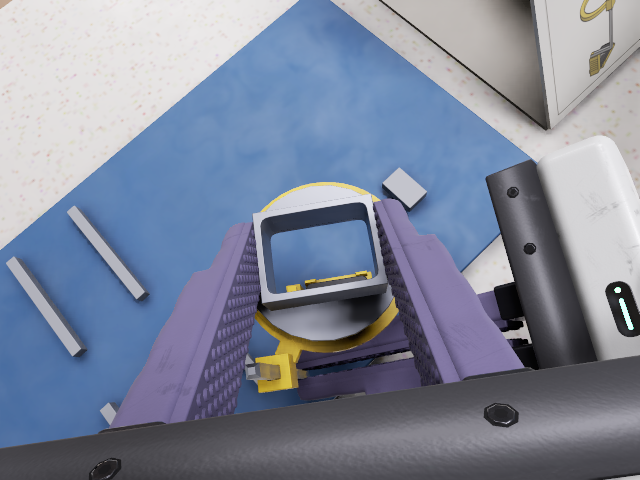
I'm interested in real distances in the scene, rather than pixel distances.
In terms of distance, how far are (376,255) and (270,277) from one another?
0.153ft

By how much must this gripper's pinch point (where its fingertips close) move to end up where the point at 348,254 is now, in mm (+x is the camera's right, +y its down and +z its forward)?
(22, 12, 140)

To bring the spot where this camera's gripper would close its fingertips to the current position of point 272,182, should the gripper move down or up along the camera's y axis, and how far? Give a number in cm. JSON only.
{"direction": "up", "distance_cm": 4.3}

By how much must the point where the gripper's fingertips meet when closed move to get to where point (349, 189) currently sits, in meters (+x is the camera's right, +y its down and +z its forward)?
(0.015, -0.022, 0.016)

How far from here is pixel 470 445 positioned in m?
0.07

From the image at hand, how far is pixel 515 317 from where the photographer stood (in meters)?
0.20

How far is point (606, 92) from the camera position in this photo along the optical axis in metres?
0.38

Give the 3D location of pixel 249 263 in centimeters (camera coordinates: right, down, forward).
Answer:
(-2.7, 0.9, 18.3)

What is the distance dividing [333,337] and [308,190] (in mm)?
69

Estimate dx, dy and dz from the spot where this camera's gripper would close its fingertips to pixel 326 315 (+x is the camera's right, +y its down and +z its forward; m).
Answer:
(0.004, 0.034, 0.000)

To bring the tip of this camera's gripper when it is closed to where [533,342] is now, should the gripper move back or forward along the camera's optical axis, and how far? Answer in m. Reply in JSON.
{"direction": "back", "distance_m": 0.025}

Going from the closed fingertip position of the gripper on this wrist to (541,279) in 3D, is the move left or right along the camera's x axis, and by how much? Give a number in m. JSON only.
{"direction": "right", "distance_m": 0.086}

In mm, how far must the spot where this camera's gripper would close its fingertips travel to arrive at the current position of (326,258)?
142

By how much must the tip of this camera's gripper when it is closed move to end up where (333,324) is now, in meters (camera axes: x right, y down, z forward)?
(0.007, 0.037, -0.001)

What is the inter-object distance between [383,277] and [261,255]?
50 millimetres

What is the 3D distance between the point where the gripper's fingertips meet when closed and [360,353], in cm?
7.1

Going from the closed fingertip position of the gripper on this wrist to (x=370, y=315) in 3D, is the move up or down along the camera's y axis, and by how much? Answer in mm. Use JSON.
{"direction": "down", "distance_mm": 34}

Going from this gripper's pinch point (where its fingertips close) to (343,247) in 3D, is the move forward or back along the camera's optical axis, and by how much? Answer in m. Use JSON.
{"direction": "forward", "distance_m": 0.142}

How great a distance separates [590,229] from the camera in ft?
0.58

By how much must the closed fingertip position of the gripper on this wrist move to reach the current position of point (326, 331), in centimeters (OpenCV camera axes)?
(0.4, 4.0, -0.2)
